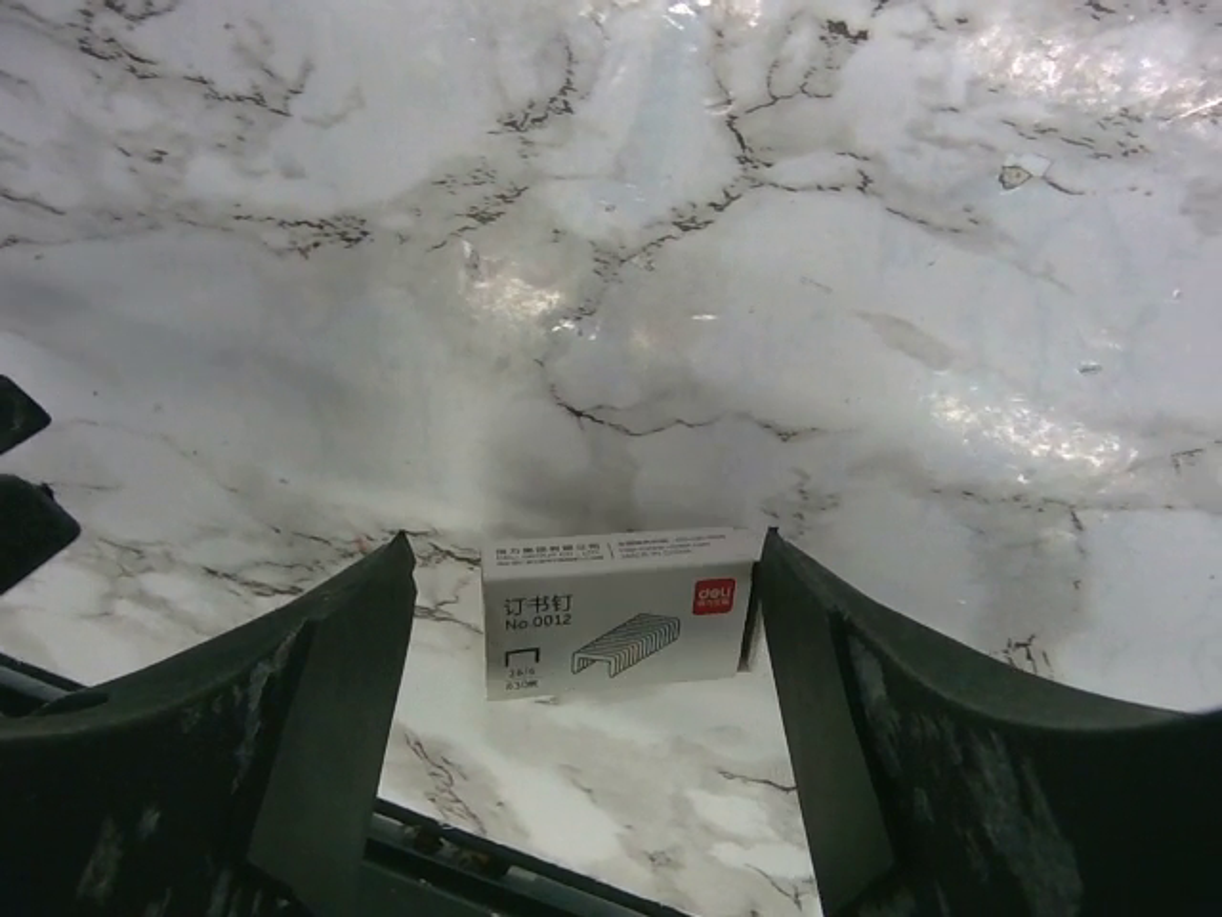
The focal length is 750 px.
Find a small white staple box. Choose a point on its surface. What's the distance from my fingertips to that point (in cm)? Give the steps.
Where the fingertips would meet: at (585, 561), depth ≈ 14.9 cm
Small white staple box: at (587, 612), depth ≈ 15.0 cm
Forward = object depth − fingertip depth = 15.0 − 14.9 = 0.1 cm
Right of the fingertips ≈ 0.0 cm
Down from the fingertips ≈ 1.0 cm
Total distance = √(forward² + right² + down²) = √(0.1² + 0.0² + 1.0²) = 1.0 cm
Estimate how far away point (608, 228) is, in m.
0.144
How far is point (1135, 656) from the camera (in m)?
0.158
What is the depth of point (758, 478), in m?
0.159
